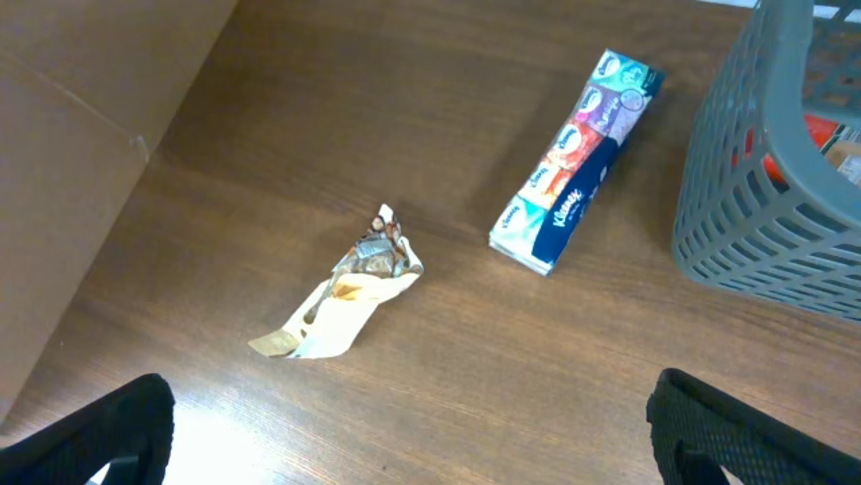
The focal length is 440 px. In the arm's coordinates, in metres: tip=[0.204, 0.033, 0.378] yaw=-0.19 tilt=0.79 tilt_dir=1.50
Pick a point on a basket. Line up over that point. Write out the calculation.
Basket: pixel (767, 233)
Going straight down, the gripper lands at: (474, 393)
Error right in the picture ≈ 0.198 m
Error up in the picture ≈ 0.100 m
Picture right, in the arm's axes = (cos(yaw), sin(yaw)) = (cos(-0.19), sin(-0.19)) = (0.982, -0.189)
Picture up, in the arm's axes = (-sin(yaw), cos(yaw)) = (0.189, 0.982)
Move = error right × picture right + error up × picture up = 0.198 × (0.982, -0.189) + 0.100 × (0.189, 0.982) = (0.213, 0.061) m
Target = tip + move = (0.204, 0.033) + (0.213, 0.061) = (0.417, 0.094) m
Length of the move = √(0.213² + 0.061²) = 0.222 m
Lined up to begin with (within 0.02 m)? 0.222 ≥ 0.02, so no
